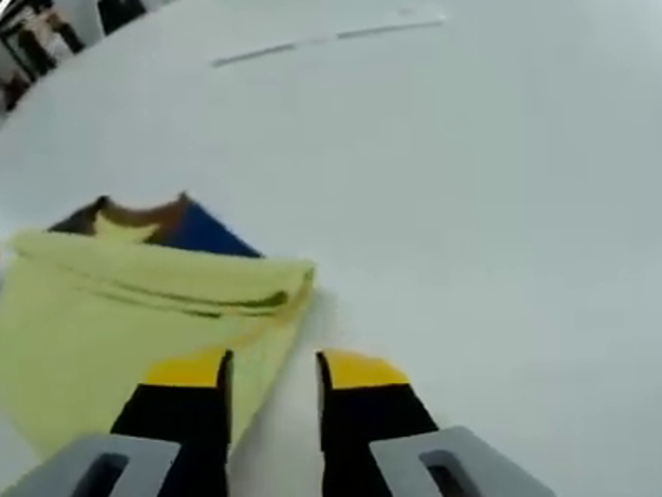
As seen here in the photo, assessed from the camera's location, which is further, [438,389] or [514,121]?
[514,121]

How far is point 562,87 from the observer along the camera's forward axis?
8.08 inches

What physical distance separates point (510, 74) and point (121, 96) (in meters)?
0.56

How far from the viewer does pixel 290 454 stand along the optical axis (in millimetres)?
144

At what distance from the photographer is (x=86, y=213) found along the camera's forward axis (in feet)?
0.96

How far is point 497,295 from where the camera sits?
0.513 ft

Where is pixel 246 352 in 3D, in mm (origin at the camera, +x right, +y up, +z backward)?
(-39, -51, -165)

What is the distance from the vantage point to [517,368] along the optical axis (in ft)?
0.45

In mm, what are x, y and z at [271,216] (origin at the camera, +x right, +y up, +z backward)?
(-38, 20, -226)

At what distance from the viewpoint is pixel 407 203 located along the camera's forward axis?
0.20m

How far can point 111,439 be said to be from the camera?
0.202ft

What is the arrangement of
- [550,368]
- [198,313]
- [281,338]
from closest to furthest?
[550,368] → [281,338] → [198,313]

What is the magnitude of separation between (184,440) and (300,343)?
10.9 centimetres

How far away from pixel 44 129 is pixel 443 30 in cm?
82.3

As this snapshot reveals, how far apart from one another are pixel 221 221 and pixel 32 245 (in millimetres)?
245

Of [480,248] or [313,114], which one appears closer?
[480,248]

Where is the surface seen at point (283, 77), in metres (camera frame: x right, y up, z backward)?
(-0.044, 0.169, -0.322)

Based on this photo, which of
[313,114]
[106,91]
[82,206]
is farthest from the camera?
[106,91]

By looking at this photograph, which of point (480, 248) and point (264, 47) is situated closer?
point (480, 248)

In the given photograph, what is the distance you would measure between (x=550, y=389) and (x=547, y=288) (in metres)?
0.05

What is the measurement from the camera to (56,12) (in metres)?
2.03

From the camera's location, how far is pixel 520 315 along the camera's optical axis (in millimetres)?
147

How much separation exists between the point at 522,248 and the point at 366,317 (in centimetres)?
8.6
